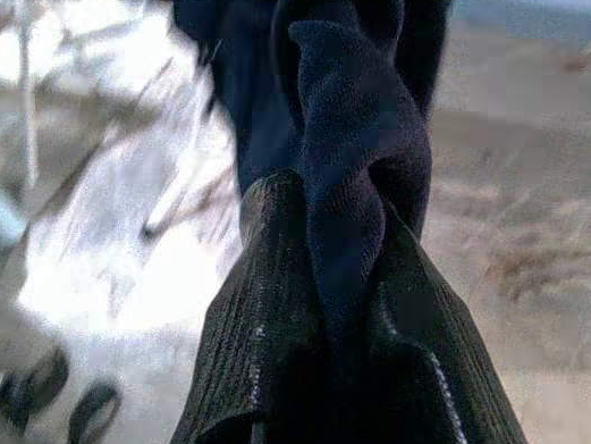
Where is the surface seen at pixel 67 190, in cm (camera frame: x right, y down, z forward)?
(-55.9, -7.8, 112.0)

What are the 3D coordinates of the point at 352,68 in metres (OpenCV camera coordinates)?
(0.009, -0.025, 0.074)

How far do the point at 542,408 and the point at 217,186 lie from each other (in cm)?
86.4

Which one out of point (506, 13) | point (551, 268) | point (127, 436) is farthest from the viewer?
point (551, 268)

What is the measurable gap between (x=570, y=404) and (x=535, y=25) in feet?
2.656

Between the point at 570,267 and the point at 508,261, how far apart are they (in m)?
0.157

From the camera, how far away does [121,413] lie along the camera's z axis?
2.803ft

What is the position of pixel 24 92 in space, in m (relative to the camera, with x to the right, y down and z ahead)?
(-0.620, -0.295, 1.031)

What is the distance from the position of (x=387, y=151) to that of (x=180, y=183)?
1.143 m

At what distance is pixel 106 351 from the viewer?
2.994 feet

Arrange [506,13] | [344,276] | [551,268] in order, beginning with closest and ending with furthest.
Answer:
[344,276] < [506,13] < [551,268]

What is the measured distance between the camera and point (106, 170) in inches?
45.95

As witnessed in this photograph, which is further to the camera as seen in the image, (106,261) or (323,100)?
(106,261)

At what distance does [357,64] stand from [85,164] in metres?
1.235

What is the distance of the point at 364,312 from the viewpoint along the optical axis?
61 millimetres

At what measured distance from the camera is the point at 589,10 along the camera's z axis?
444 millimetres

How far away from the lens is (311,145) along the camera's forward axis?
0.230 feet

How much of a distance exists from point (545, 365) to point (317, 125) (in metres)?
1.109

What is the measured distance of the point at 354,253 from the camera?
0.205 ft

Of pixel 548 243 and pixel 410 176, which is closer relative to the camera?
pixel 410 176

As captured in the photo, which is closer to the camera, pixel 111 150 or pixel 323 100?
pixel 323 100

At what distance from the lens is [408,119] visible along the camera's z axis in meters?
0.076

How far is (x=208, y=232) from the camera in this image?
1.099 m
